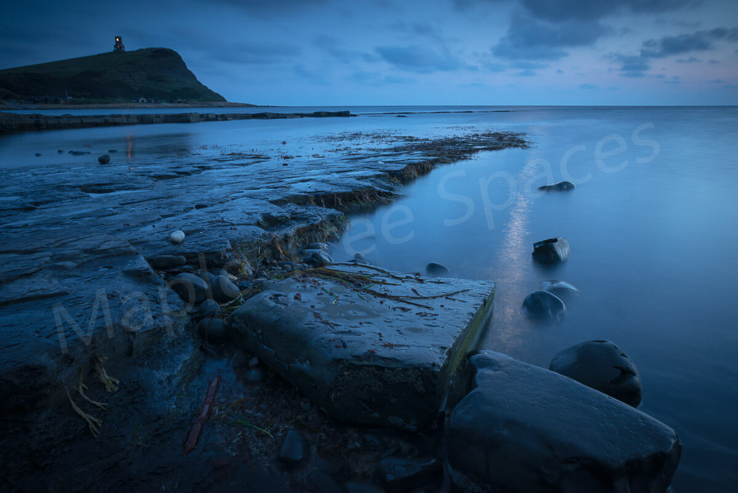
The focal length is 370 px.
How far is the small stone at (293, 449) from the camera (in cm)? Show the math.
Endpoints: (293, 429), (293, 464)
Physical span ≈ 16.6 cm
Span in pixels = 464 - 429 = 35 px
Distance from the camera = focal length * physical span / span in pixels = 370 * 16.6 / 35 = 175.5 cm
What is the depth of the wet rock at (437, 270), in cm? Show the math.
Endpoints: (425, 269), (449, 269)
Physical span ≈ 26.2 cm
Span in pixels = 449 - 425 = 24 px
Distance from the camera = focal length * physical span / span in pixels = 370 * 26.2 / 24 = 403.9 cm
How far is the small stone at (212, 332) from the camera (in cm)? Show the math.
Endpoints: (197, 330), (227, 330)
Physical span ≈ 20.6 cm
Span in pixels = 227 - 197 = 30 px
Distance from the camera = focal length * physical span / span in pixels = 370 * 20.6 / 30 = 254.1 cm
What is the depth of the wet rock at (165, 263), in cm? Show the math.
Endpoints: (149, 262), (185, 262)
Physical span ≈ 32.2 cm
Span in pixels = 185 - 149 = 36 px
Distance from the camera = focal length * physical span / span in pixels = 370 * 32.2 / 36 = 330.9 cm
